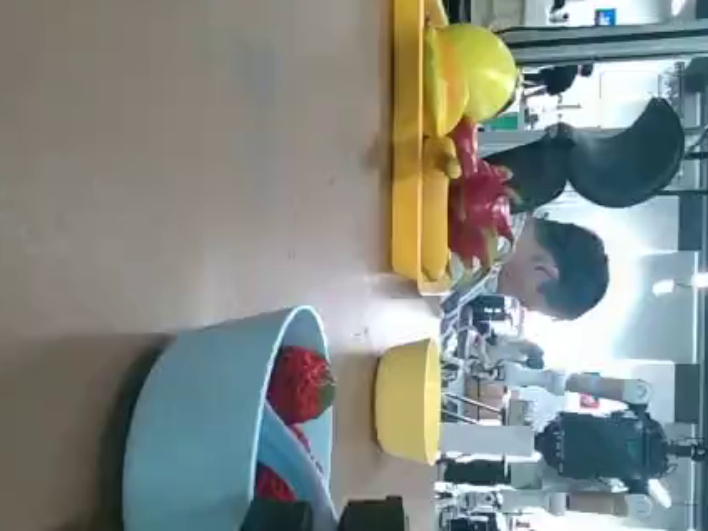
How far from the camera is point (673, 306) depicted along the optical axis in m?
6.900

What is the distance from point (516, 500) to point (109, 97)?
2508 mm

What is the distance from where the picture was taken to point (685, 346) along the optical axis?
269.71 inches

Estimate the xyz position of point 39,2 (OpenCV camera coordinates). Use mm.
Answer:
(-85, -71, 183)

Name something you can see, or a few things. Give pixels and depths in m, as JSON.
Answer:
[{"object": "strawberry", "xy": [301, 383], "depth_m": 0.237}]

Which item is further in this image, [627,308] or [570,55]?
[627,308]

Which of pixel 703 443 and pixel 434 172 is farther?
pixel 703 443

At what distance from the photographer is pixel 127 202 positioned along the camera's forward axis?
21.9 cm

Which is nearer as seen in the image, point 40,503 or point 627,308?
point 40,503

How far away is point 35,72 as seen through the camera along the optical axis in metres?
0.180

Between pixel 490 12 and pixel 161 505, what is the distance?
5535 millimetres

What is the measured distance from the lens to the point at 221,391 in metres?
0.189

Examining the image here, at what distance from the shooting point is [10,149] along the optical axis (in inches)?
6.72

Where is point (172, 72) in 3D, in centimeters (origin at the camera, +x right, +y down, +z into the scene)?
(-6.8, -7.2, 25.0)

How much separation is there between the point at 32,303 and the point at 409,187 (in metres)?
0.476

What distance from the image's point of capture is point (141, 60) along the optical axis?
22.9cm

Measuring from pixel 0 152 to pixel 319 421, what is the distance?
16.6 centimetres

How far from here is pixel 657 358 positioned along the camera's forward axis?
6.909 meters
